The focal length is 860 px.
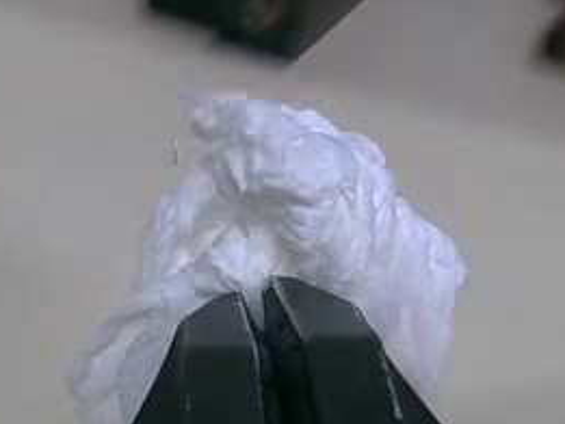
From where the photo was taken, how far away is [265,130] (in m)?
0.110

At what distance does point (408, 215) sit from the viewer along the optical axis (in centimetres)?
11.6

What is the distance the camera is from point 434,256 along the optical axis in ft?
0.381

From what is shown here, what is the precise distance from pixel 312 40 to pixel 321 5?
0.053ft

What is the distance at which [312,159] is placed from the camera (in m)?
0.110

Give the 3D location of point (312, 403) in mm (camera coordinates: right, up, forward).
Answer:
(2, -16, 69)

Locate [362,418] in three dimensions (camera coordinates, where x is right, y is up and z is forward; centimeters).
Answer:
(0.6, -1.6, 6.8)

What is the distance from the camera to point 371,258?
11.0cm

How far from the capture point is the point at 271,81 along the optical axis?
37.0 cm

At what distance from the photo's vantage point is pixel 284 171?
108mm

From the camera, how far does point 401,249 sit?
11.3 cm

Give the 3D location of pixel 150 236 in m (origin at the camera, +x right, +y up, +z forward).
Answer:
(-0.018, -0.003, 0.114)

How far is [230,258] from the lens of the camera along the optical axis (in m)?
0.107
